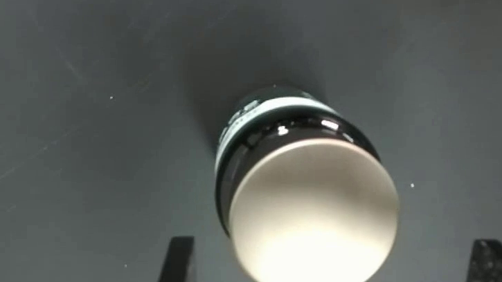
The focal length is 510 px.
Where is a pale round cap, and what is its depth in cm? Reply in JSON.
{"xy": [314, 221], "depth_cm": 15.7}
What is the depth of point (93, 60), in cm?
25.3
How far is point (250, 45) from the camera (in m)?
0.253
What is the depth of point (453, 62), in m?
0.259
